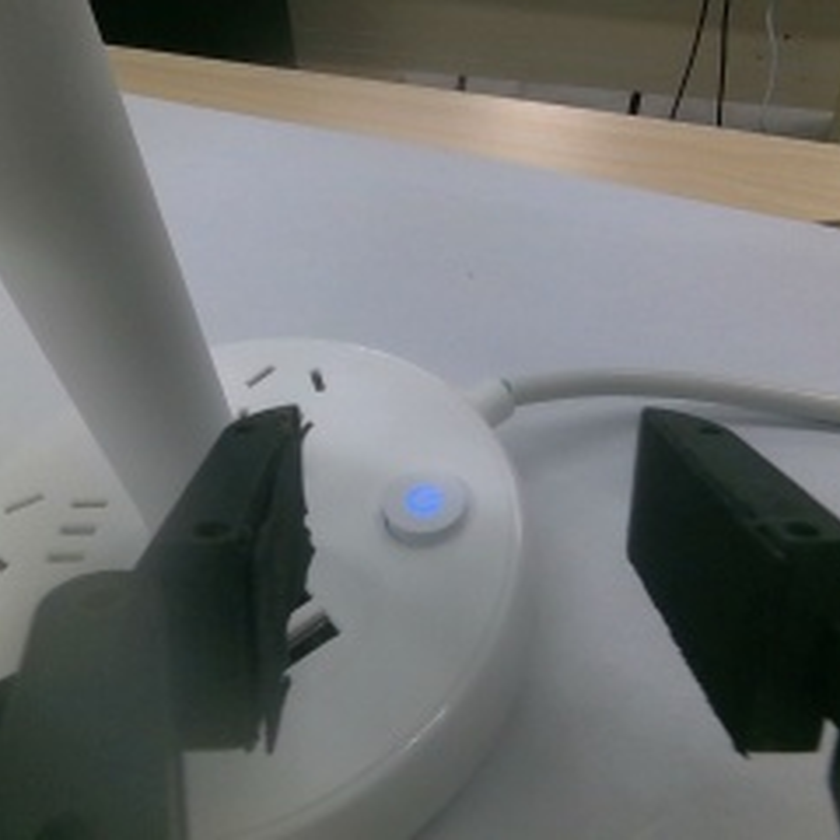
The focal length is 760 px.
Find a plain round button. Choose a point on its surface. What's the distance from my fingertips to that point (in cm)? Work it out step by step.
Where the fingertips would meet: at (461, 463), depth: about 11.2 cm
Plain round button: at (425, 498), depth: about 13.8 cm
Forward = object depth - fingertip depth = 13.8 - 11.2 = 2.6 cm
Right of the fingertips: about -0.5 cm
Down from the fingertips: about 0.8 cm
Total distance = sqrt(forward^2 + right^2 + down^2) = sqrt(2.6^2 + (-0.5)^2 + 0.8^2) = 2.8 cm
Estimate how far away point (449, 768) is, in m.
0.12
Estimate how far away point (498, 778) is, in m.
0.13
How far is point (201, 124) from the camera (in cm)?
36.2
